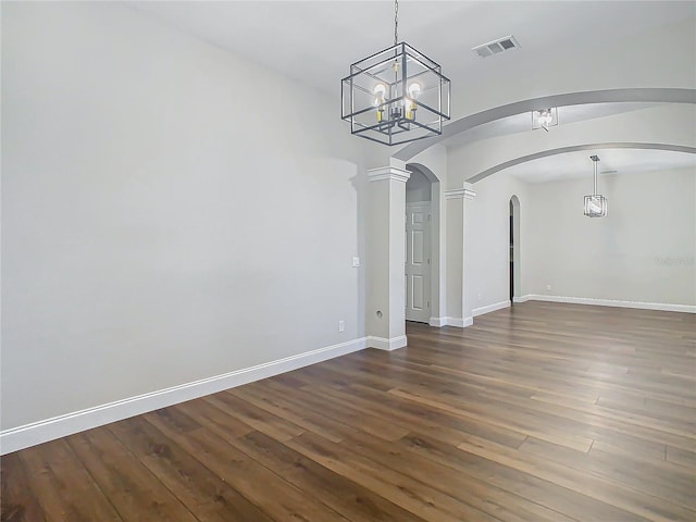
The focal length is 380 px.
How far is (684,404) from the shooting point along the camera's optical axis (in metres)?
3.15

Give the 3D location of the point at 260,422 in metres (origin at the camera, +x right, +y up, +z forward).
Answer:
(-0.65, -1.20, 2.83)

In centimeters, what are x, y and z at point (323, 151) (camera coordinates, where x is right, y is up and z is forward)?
(-28, 127, 441)

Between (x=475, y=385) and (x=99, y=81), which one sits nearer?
(x=99, y=81)

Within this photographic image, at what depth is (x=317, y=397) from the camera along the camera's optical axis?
3314 millimetres

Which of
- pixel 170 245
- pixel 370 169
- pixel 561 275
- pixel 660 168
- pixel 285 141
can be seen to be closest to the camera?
pixel 170 245

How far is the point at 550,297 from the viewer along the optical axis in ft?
32.0

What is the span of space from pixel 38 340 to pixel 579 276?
33.8 ft

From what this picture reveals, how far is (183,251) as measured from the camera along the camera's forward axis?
3203mm

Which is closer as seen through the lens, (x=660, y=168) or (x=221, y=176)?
(x=221, y=176)

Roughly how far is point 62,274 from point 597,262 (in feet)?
33.5

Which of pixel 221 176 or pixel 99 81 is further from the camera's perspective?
pixel 221 176

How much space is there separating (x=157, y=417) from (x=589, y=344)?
531cm

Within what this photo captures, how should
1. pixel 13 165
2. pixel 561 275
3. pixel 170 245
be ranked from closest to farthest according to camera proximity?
pixel 13 165 < pixel 170 245 < pixel 561 275

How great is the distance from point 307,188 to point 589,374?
3.55m

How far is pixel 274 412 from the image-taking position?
3.00m

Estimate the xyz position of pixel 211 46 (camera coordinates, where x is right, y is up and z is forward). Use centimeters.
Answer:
(-121, 191, 339)

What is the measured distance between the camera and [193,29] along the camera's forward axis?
318cm

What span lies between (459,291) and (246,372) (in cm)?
401

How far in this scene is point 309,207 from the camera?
4238 millimetres

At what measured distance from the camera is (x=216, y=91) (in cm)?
344

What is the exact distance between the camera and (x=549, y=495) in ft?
6.37

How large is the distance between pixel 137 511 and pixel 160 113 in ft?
9.01
